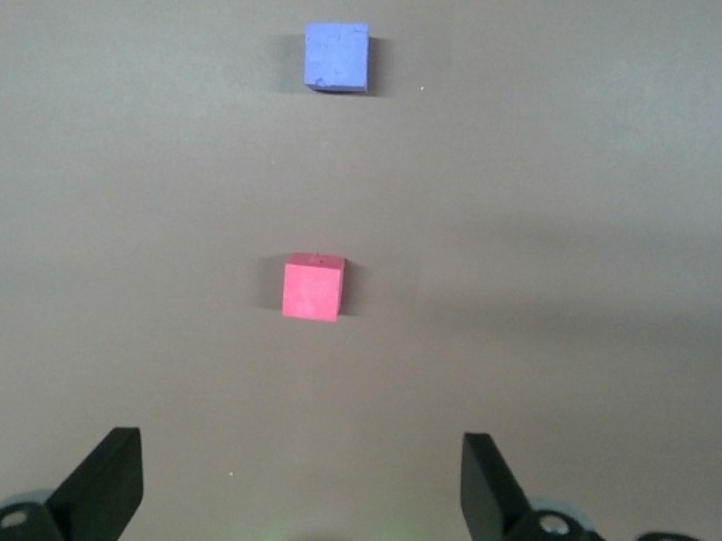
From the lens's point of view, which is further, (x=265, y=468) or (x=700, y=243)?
(x=265, y=468)

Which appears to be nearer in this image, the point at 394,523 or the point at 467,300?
the point at 467,300

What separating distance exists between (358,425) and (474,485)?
0.56 metres

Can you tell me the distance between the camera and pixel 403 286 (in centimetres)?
63.6

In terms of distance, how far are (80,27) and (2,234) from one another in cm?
26.4

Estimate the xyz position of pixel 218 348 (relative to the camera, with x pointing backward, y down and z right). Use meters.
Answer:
(-0.660, 0.095, -0.175)

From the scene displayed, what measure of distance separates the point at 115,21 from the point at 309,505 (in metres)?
0.63

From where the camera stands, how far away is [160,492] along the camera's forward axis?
0.71 meters

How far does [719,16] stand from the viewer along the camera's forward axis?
0.56 meters

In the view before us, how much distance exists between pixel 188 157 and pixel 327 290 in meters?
0.22

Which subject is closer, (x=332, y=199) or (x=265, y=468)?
(x=332, y=199)

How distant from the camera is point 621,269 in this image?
2.051ft

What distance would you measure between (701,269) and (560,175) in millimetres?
194

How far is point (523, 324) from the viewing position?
0.64 metres

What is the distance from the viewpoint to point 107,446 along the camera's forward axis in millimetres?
134

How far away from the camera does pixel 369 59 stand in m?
0.58

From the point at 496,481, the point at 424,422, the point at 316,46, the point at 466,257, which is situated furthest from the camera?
the point at 424,422

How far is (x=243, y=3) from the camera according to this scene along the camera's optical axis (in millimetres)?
569

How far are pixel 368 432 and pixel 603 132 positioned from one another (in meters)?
0.44

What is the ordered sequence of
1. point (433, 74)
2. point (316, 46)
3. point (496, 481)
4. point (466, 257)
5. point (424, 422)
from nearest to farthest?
point (496, 481) < point (316, 46) < point (433, 74) < point (466, 257) < point (424, 422)

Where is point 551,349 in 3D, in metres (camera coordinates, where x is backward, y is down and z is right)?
(-0.649, 0.093, 0.223)

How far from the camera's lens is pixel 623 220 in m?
0.61

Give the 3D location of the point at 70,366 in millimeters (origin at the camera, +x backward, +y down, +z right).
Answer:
(-670, 122, -367)
